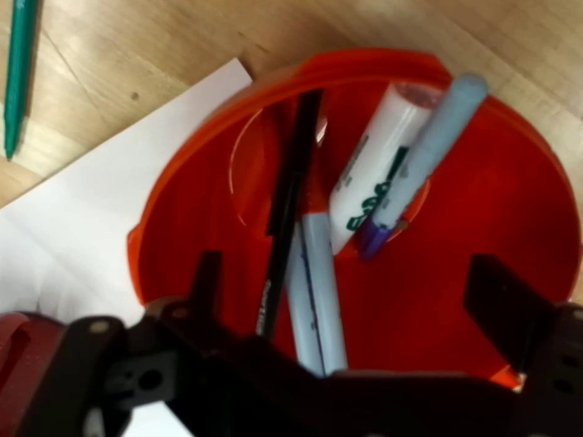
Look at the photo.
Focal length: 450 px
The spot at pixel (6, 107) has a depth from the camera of 18.6 cm.
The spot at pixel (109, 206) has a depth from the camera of 21.9 cm.
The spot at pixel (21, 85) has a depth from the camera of 18.3 cm.
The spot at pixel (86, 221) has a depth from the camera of 22.4 cm.
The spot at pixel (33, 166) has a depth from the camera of 20.8 cm.
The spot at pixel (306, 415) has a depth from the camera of 7.3 cm.
